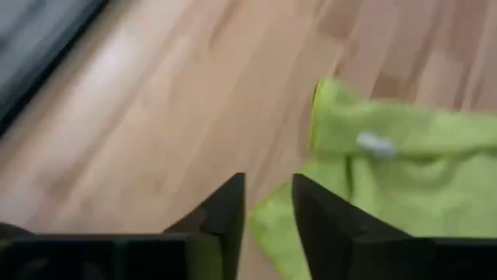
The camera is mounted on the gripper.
* **the lime green towel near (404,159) left-right offset relative to the gripper:** right: 5.5 inches
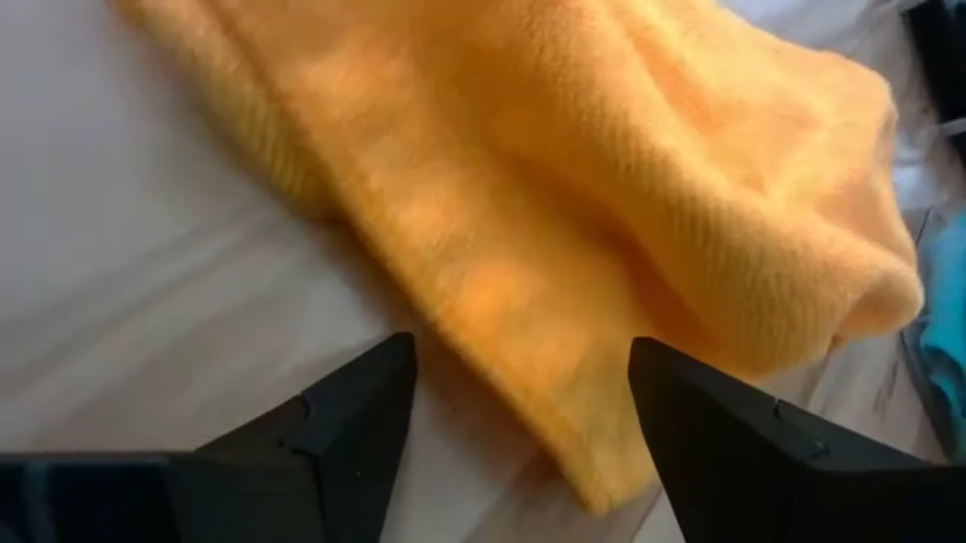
* **the cloth near (941,359) left-right offset relative to the gripper:** right: 9.2 inches
